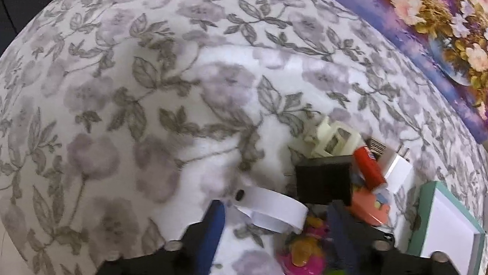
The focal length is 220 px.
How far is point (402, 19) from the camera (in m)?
0.338
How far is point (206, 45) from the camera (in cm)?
22.9
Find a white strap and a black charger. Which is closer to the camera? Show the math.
White strap: pixel (275, 209), depth: about 15.6 cm
Black charger: pixel (323, 181), depth: about 18.3 cm
Compare the depths: 15.6 < 18.3
Closer: white strap
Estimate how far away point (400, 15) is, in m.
0.334
